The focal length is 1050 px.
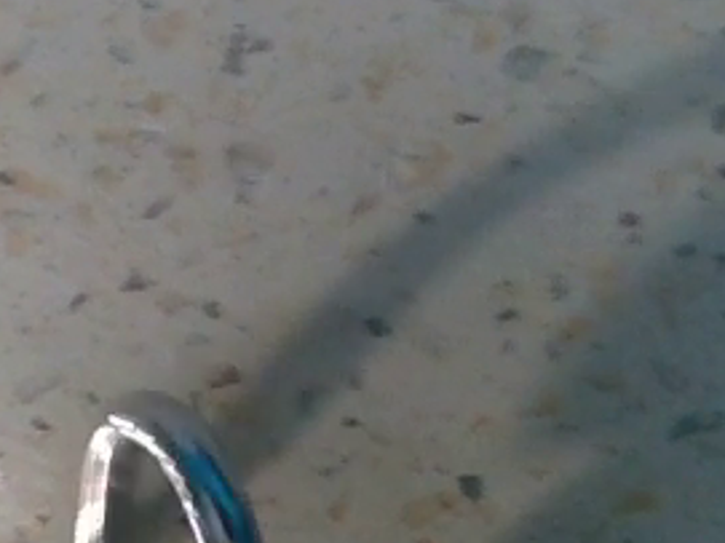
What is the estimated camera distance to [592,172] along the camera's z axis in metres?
0.098

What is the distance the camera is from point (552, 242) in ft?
0.325

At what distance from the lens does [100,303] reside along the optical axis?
101mm

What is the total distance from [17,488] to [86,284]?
0.90 inches

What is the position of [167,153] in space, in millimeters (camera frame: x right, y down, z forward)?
(-19, -11, 99)

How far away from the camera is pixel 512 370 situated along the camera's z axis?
10.1 centimetres

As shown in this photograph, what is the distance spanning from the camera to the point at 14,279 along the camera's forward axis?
0.101m

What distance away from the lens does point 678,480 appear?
102 mm

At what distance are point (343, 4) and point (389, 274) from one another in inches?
0.99

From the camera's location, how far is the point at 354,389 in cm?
10.1

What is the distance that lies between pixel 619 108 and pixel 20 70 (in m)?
0.055

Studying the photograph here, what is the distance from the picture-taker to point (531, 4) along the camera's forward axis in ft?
0.316

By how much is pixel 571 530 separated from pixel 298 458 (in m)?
0.027

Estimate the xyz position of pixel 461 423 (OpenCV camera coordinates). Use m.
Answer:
(0.009, 0.015, 0.102)

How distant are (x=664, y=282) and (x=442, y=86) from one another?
2.7 centimetres

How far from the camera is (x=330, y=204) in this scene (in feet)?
0.325

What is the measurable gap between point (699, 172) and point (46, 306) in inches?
2.44

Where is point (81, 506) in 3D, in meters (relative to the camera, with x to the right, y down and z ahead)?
(-0.029, 0.024, 0.104)
